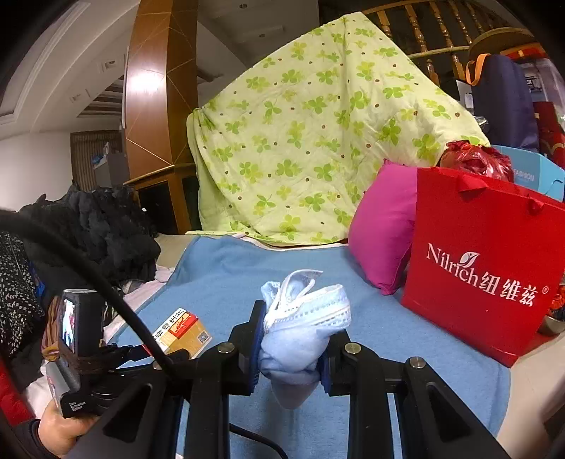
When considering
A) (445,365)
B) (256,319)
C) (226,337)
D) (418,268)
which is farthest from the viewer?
(226,337)

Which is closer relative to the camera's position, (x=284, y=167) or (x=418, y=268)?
(x=418, y=268)

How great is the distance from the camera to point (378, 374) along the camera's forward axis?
0.192 ft

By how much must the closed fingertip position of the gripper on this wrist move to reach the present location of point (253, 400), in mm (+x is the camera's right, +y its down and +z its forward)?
(-56, 221, 175)

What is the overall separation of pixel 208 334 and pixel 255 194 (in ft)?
2.99

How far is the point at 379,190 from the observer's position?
62.1 cm

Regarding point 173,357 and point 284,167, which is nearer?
point 173,357

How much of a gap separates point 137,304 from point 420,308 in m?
0.86

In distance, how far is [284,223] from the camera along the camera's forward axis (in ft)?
3.36

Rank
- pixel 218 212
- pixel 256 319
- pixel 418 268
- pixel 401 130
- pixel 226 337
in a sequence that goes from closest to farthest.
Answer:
1. pixel 256 319
2. pixel 418 268
3. pixel 226 337
4. pixel 401 130
5. pixel 218 212

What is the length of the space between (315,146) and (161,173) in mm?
850

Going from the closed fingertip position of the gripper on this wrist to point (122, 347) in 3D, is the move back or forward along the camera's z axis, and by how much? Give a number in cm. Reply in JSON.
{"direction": "forward", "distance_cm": 7.1}

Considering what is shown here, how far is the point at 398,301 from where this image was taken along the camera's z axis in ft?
1.64

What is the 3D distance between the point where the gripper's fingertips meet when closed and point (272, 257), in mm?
726

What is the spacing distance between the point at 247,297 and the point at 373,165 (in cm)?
71.0

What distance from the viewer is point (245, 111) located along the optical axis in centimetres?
102.4

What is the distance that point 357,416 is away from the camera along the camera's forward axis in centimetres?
4.4

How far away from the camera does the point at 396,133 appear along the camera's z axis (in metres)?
0.64

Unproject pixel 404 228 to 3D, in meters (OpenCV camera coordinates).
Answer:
(0.299, -0.053, 0.487)

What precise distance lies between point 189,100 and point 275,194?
0.88m

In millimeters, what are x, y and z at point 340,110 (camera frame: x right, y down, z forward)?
(283, -719, 932)

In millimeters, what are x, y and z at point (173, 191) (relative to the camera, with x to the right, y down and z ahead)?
(-618, -323, 1053)

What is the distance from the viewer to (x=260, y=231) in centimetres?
102.7

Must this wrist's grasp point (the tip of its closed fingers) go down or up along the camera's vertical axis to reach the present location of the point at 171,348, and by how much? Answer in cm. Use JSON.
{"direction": "down", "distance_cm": 8.2}

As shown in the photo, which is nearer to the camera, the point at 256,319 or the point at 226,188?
the point at 256,319

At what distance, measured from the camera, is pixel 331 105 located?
933 millimetres

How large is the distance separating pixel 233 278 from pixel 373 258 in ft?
1.51
